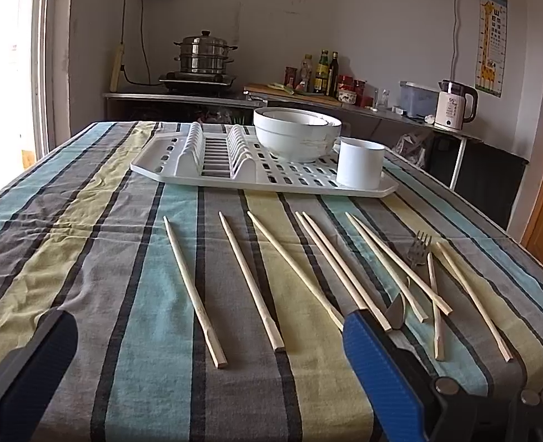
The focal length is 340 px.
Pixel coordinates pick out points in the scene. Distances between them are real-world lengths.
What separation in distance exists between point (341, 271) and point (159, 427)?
20.2 cm

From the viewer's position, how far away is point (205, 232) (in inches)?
13.07

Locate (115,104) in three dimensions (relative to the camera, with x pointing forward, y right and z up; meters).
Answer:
(1.475, -0.747, 0.577)

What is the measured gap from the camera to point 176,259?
278 mm

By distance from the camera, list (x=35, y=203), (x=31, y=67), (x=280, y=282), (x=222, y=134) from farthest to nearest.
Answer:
(x=31, y=67) > (x=222, y=134) > (x=35, y=203) > (x=280, y=282)

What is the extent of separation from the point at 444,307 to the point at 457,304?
0.04 m

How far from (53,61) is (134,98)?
0.42 metres

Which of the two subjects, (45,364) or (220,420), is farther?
(220,420)

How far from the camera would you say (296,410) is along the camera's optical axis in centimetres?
16.7

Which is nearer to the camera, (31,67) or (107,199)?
(107,199)

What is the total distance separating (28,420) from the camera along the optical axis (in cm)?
5.9

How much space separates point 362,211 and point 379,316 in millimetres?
213

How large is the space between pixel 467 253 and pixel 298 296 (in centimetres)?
25.8

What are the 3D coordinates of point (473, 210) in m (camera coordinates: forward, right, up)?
(0.533, 0.365, 0.017)

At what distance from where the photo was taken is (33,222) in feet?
0.94

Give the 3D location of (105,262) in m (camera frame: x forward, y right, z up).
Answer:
(0.258, -0.137, -0.035)

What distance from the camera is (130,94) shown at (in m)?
1.37

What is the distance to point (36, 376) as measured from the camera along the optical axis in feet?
0.22

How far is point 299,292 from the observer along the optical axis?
0.879ft

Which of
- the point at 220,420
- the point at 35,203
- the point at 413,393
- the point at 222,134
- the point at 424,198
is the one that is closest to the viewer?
the point at 413,393

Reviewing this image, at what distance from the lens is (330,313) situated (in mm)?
247

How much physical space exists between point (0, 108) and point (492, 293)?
283.5cm
